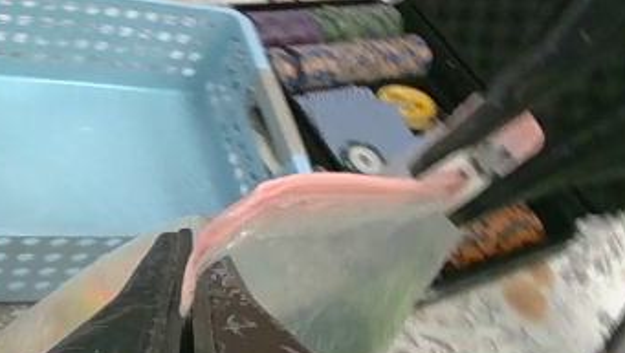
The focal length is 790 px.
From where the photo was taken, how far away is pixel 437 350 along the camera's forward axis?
1.879 feet

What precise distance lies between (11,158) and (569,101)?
1.388ft

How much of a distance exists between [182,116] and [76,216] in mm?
140

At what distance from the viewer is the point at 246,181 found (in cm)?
56.2

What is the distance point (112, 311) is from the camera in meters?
0.101

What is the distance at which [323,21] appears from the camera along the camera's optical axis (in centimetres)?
70.1

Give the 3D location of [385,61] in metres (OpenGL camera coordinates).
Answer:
(0.061, 0.103, -0.713)

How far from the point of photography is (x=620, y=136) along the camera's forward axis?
0.171 m

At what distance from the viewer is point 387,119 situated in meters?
0.676

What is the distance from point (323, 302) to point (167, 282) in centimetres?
6.9

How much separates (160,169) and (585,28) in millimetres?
431

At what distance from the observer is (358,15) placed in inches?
28.83

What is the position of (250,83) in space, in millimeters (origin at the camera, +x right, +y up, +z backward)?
(-47, 67, -565)

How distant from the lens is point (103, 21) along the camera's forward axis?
55.1cm

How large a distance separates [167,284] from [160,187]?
0.449m

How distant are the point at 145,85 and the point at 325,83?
0.502 ft

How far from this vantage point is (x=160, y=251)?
0.131 metres

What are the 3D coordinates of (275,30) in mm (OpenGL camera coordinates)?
(-33, 124, -663)
